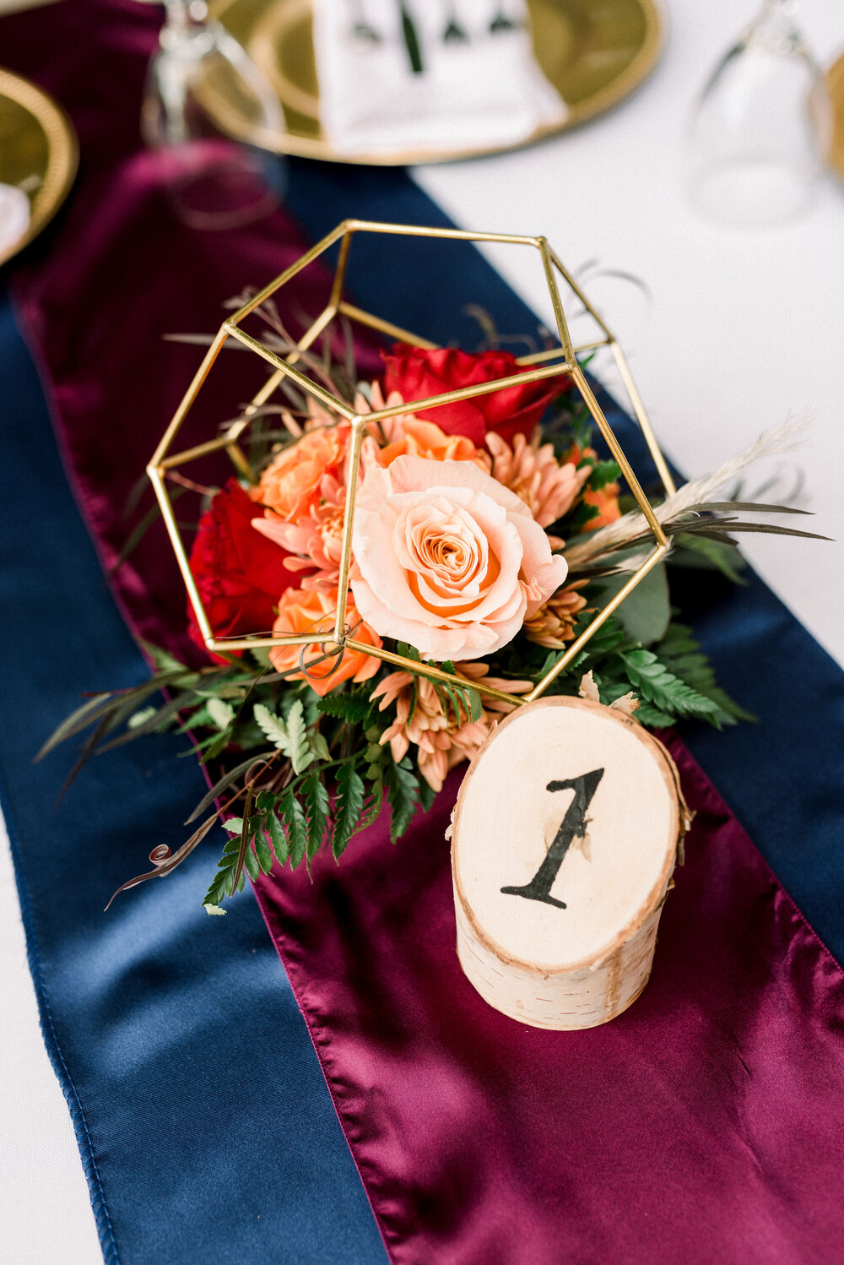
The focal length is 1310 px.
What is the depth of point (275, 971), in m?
0.619
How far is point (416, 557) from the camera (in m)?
0.509
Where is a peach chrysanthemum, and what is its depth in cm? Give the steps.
Position in the image: (439, 720)
Opposite edges: (381, 734), (531, 687)
Span in the image = √((531 - 381)² + (734 - 687)²) = 157 px
Physical span ≈ 6.7 cm
Distance from the camera = focal length × physical span / span in the image = 1310 × 6.7 / 157 = 55.9 cm
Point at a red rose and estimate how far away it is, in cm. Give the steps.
Position in the image: (467, 373)
Opposite edges: (384, 370), (544, 409)
Span in the image = √((544 - 384)² + (409 - 370)²) = 165 px
Physical span ≈ 7.2 cm
Distance from the camera = focal length × physical span / span in the image = 1310 × 7.2 / 165 = 57.2 cm
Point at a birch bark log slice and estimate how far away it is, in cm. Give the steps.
Position in the image: (595, 876)
Opposite edges: (547, 1026), (580, 700)
Span in the image = √((580 - 547)² + (1026 - 700)²) = 328 px
Physical span ≈ 12.9 cm
Distance from the camera = focal length × physical span / span in the image = 1310 × 12.9 / 328 = 51.5 cm
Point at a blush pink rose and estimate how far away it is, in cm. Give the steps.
Position in the image: (447, 558)
Opposite edges: (361, 490), (523, 619)
Span in the image = √((523 - 361)² + (619 - 490)²) = 207 px
Physical span ≈ 8.1 cm
Distance from the camera = focal length × physical span / span in the image = 1310 × 8.1 / 207 = 51.3 cm
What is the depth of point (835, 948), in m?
0.592
